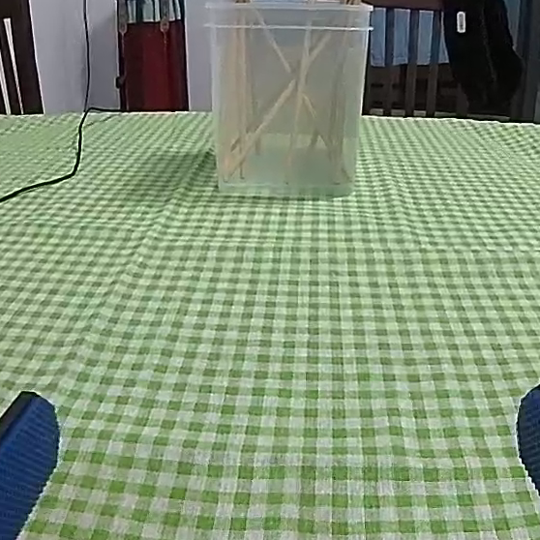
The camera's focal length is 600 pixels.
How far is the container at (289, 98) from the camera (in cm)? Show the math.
Actual span ≈ 13.3 cm
Edge pixels: (213, 98), (362, 98)
Apparent span = 362 − 213 = 149 px
Distance = focal length × actual span ÷ apparent span = 600 × 13.3 ÷ 149 = 53.6 cm
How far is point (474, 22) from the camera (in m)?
1.231
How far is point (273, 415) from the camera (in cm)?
27.8
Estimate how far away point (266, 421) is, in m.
0.273
